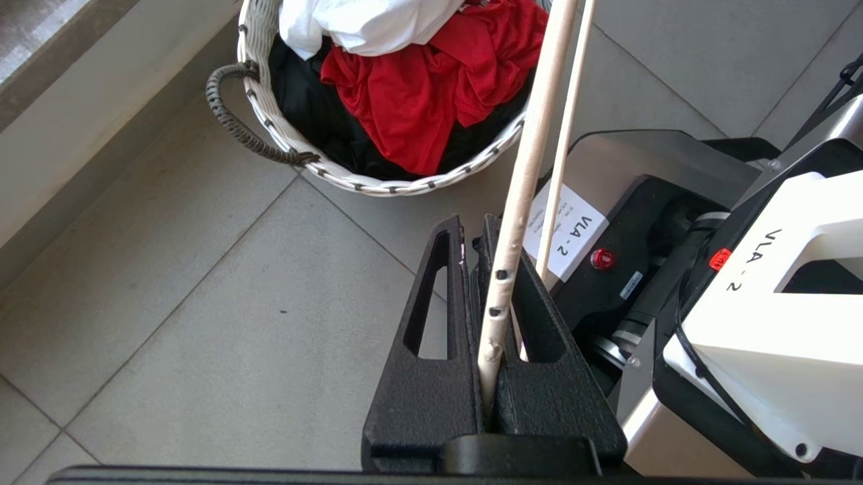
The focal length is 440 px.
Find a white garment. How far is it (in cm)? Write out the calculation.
Position in the image: (373, 25)
Edges: (279, 29), (438, 29)
Span in the image = 438 - 279 = 159 px
Actual span ≈ 16.2 cm
Depth = focal length × actual span / span in the image = 440 × 16.2 / 159 = 44.8 cm
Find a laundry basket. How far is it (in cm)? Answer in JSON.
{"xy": [294, 152], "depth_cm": 46.6}
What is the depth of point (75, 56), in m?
0.553
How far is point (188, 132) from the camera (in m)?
0.795
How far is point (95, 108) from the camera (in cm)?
64.4
